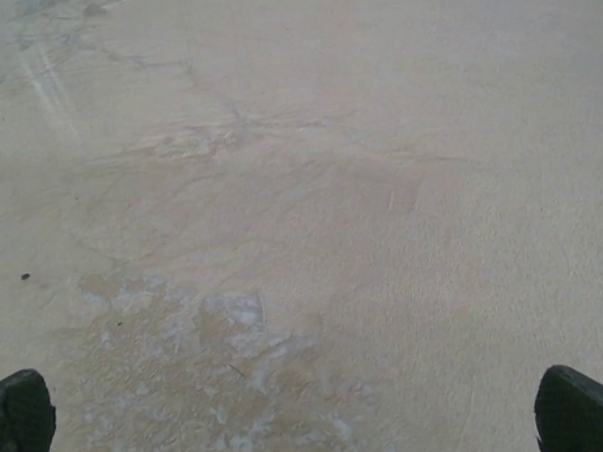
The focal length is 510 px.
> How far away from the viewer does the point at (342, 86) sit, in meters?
0.258
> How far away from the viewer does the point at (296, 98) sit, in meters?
0.255
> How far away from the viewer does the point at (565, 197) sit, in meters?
0.204
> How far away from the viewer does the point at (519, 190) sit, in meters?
0.209
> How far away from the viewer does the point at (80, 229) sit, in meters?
0.209
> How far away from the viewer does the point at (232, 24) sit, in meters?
0.304
